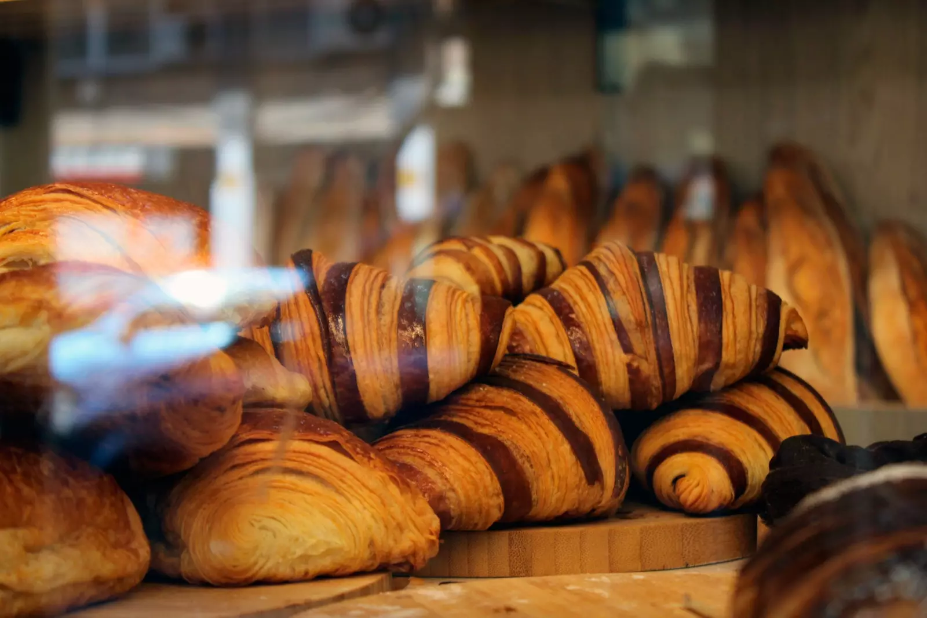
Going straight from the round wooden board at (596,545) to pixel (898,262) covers 18.1 centimeters.
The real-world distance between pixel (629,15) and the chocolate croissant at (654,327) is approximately 14.8 centimeters.
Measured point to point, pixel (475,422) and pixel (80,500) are 19.1 centimeters apart.
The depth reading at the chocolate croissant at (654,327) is 74.4 centimeters.
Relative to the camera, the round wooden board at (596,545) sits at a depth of 69.8 centimeters.
